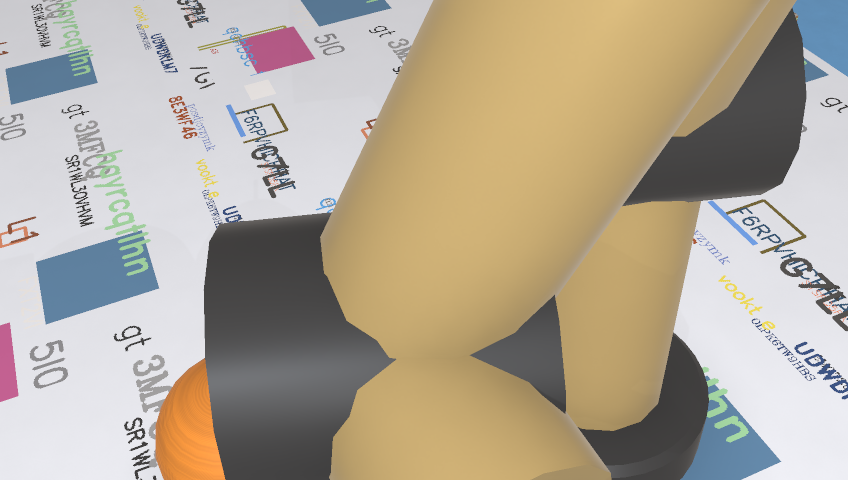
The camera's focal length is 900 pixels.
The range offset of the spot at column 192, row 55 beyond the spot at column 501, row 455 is 21.4 inches.
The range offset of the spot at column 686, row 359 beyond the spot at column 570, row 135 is 10.2 inches.
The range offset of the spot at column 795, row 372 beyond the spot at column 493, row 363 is 9.9 inches.
